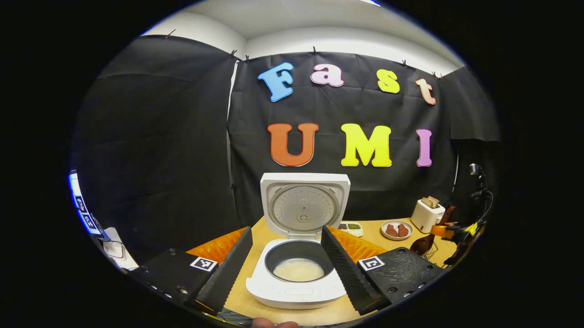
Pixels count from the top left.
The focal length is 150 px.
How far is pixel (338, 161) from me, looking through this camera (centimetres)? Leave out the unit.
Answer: 85.8
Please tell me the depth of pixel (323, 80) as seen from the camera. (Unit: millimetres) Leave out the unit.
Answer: 798
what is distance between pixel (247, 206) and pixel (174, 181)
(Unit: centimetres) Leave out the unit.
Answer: 55.0
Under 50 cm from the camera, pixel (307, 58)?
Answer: No.
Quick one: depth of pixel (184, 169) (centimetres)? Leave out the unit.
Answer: 63.8
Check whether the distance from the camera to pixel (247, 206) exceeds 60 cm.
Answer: Yes.
